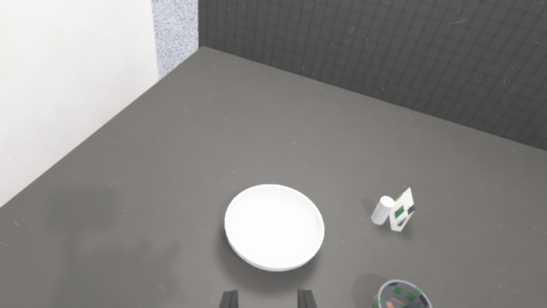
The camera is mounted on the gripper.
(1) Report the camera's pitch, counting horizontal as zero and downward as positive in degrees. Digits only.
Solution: 43
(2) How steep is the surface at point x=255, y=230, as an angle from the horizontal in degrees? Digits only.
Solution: 1
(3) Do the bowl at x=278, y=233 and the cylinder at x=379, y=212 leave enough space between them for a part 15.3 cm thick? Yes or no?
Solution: no
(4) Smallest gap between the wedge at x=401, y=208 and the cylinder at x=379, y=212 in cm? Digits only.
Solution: 0.9
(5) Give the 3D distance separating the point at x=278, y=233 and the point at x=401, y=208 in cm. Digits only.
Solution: 18.1
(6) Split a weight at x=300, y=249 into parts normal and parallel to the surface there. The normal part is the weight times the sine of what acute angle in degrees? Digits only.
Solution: 65
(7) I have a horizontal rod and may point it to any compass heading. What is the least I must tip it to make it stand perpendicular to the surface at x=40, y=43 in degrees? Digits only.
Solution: 0
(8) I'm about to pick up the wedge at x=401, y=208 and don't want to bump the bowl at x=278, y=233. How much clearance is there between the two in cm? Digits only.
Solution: 11.6
